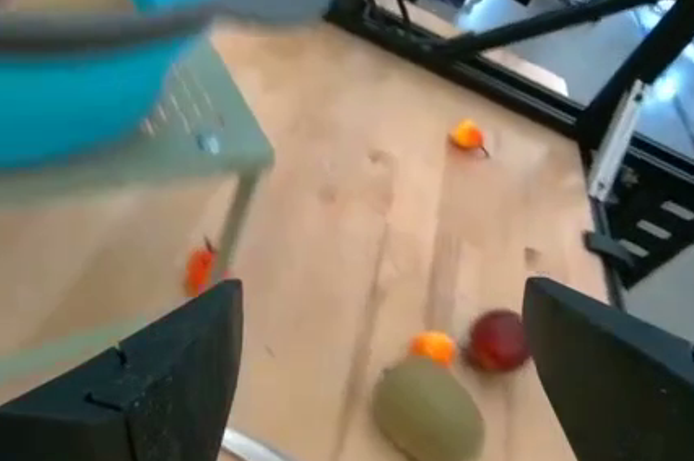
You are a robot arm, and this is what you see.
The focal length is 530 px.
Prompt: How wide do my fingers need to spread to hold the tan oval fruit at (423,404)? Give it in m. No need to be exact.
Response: 0.07 metres

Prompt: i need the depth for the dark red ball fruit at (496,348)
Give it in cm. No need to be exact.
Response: 37 centimetres

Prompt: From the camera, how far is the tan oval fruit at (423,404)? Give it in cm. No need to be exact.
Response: 31 centimetres

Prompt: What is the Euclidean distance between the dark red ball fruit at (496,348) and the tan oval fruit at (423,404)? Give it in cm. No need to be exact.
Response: 9 centimetres

